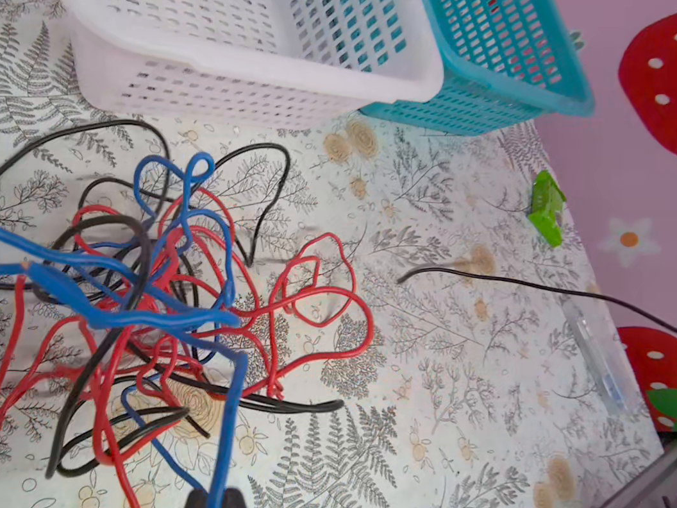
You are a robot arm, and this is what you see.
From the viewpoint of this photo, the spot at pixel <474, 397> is 0.420 m away.
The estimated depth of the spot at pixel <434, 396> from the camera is 0.385 m.
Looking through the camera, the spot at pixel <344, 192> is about 0.387 m away.
